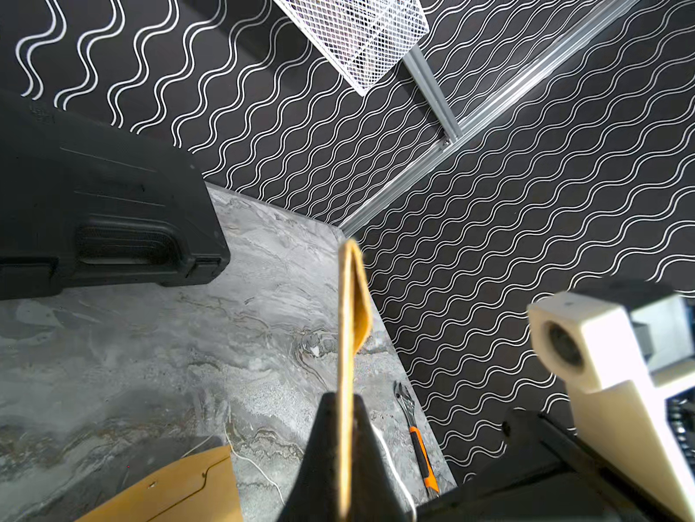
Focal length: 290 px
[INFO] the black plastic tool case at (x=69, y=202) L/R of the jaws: left
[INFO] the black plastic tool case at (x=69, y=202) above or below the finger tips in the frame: above
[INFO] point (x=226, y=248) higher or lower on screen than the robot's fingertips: higher
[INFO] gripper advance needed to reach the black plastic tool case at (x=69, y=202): 187 mm
